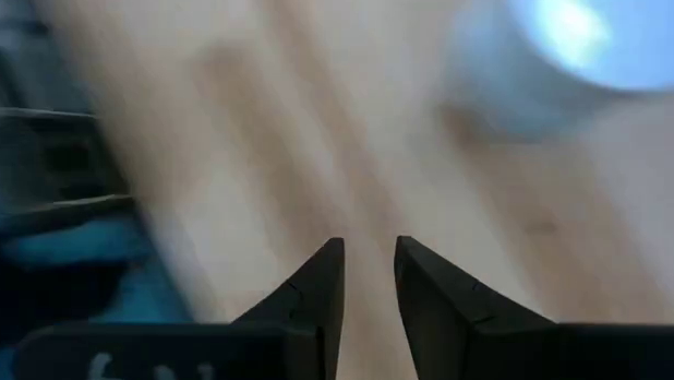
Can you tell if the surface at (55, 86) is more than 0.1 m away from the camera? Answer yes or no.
Yes.
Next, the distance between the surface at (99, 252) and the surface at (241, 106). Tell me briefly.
They're about 0.103 m apart.
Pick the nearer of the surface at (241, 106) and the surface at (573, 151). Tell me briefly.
The surface at (573, 151), by the look of it.
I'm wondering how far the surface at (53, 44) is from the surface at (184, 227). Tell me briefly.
The distance is about 0.120 m.
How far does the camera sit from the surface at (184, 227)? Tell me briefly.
Its depth is about 0.175 m.
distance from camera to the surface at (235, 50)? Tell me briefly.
It's roughly 0.160 m from the lens.
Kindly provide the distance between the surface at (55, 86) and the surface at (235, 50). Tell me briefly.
Roughly 0.102 m in a straight line.
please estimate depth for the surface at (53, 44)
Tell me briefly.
Estimated at 0.184 m.
